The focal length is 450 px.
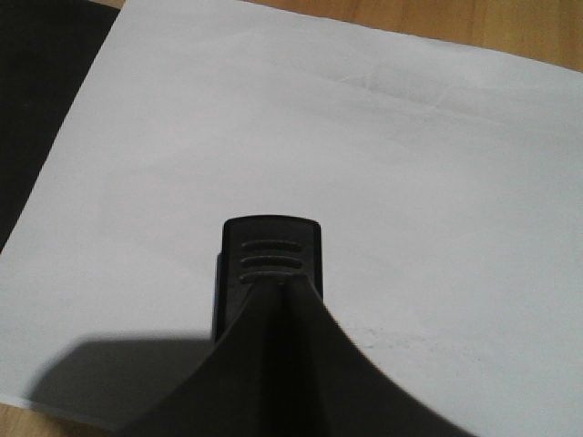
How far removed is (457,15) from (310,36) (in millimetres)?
90

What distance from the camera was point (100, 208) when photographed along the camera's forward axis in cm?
21.0

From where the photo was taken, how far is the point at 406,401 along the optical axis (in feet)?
0.218

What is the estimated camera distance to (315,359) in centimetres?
7.9

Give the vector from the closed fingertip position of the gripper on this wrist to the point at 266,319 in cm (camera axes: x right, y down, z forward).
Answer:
(-0.4, -0.5, -2.7)

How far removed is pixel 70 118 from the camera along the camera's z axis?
0.750ft

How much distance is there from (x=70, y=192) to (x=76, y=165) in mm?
15

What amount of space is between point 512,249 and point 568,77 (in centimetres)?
11.6

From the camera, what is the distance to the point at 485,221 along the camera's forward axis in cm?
21.2

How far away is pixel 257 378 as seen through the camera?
0.073 m

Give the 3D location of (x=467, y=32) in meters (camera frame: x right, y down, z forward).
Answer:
(0.108, -0.096, 0.266)

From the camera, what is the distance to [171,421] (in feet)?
0.198

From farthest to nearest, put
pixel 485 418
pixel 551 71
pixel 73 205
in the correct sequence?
1. pixel 551 71
2. pixel 73 205
3. pixel 485 418

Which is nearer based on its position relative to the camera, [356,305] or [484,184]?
[356,305]

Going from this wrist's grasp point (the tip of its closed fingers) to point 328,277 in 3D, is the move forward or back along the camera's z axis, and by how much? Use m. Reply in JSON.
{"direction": "forward", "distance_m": 0.078}

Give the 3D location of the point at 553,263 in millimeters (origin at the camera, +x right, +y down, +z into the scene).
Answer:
(121, 30, 205)

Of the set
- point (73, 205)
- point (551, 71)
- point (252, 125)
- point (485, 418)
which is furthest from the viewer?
point (551, 71)

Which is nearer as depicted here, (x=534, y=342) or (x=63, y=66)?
(x=534, y=342)

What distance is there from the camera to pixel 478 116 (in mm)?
239

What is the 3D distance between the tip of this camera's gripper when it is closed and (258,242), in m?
0.032

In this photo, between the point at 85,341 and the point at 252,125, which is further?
the point at 252,125

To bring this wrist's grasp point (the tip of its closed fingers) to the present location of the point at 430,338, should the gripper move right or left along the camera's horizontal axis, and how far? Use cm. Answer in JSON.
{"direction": "right", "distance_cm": 6.1}

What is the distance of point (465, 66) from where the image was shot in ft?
0.838

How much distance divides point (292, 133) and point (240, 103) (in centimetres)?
3.3

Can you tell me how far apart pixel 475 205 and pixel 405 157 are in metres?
0.040

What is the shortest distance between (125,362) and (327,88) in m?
0.165

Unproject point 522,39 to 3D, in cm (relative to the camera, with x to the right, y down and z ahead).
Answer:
(13.9, -9.1, 26.5)
